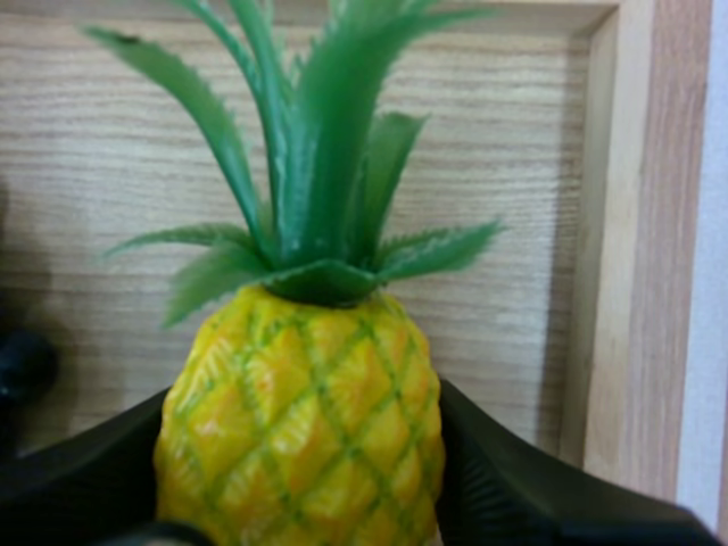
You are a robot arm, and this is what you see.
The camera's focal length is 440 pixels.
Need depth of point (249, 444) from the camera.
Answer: 6.9 centimeters.
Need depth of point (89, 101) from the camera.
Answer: 12.7 centimeters.
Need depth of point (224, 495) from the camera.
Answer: 7.0 centimeters.
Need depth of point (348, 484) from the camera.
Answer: 7.0 centimeters.
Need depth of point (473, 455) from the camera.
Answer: 7.7 centimeters.
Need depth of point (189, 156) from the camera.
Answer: 12.6 centimeters.
